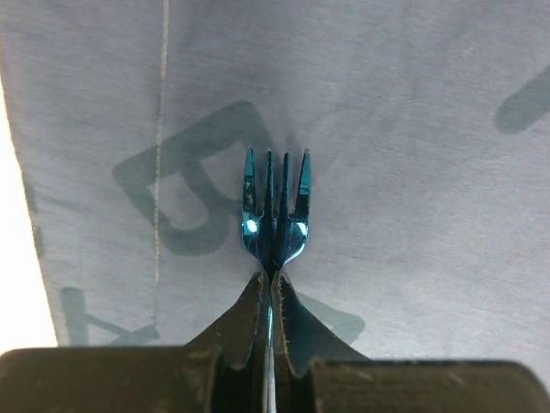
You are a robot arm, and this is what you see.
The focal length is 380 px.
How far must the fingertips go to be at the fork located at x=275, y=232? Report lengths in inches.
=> Approximately 1 inch
